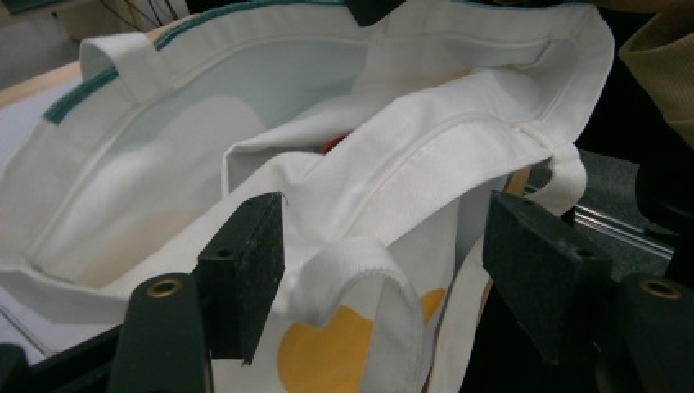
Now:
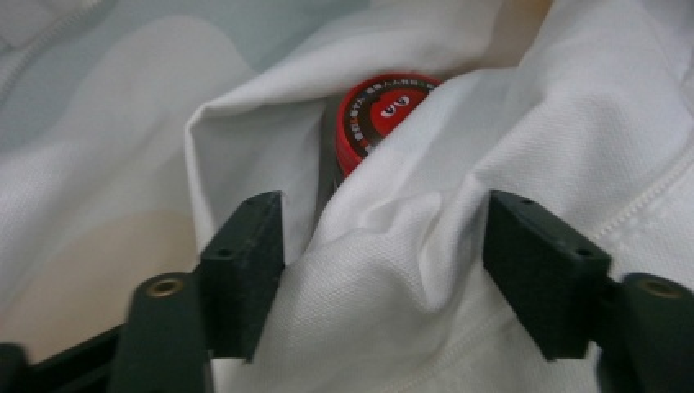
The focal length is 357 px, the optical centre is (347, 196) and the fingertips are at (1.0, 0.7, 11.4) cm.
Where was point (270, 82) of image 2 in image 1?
[277, 133]
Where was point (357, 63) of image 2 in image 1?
[332, 125]
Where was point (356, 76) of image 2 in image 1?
[331, 133]
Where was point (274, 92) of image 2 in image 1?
[278, 139]
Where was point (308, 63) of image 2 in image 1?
[301, 123]
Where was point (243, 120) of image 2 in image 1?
[257, 156]
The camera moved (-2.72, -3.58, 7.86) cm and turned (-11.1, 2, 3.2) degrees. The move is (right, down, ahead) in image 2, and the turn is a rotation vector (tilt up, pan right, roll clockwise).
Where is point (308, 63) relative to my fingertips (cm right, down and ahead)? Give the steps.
Match in image 1: (301, 123)
Lens distortion: small
Corrected for the turn = (301, 123) rotated by (11.1, -2, -3.2) degrees = (279, 50)
Shift in x = 279 - 308 = -29 px
Pixels from centre = 279 - 347 = -68 px
Depth = (focal length * move right - pixels from centre * move ahead) / shift = (357 * (-2.72) - (-68) * 7.86) / (-29) = (-971.04 - (-534.48)) / (-29) = -436.56 / (-29) = 15.1 cm
Right of the camera = (x - centre x) * depth / focal length = (308 - 347) * 15.1 / 357 = -1.6 cm
Down from the camera = (y - centre y) * depth / focal length = (63 - 196) * 15.1 / 357 = -5.6 cm
Offset = (right, down, depth) - fingertips = (-1.6, -5.6, 15.1) - (1.0, 0.7, 11.4) = (-2.6, -6.3, 3.7) cm
Would the fingertips close on that exact spot? no
